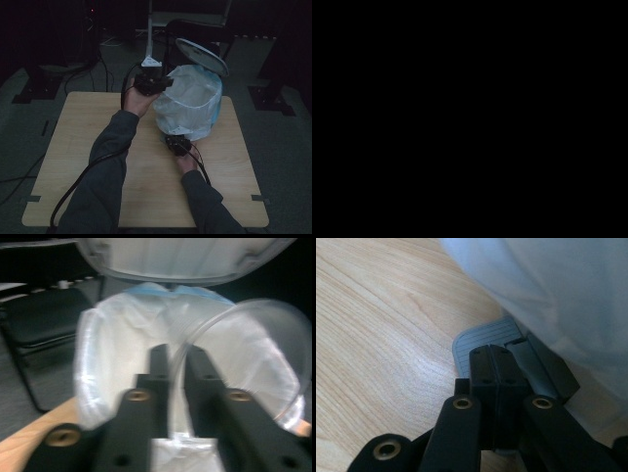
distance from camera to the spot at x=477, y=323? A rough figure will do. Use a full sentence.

The distance from the camera to the spot at x=477, y=323 is 152mm.

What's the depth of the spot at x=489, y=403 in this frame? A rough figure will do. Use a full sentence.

The estimated depth of the spot at x=489, y=403 from the camera is 77mm.

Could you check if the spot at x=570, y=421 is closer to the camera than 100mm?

yes

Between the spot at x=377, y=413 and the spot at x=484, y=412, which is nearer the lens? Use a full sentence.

When the spot at x=484, y=412 and the spot at x=377, y=413 are compared by distance to the camera, the closer is the spot at x=484, y=412.

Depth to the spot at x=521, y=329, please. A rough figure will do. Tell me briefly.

The spot at x=521, y=329 lies at roughly 116mm from the camera.

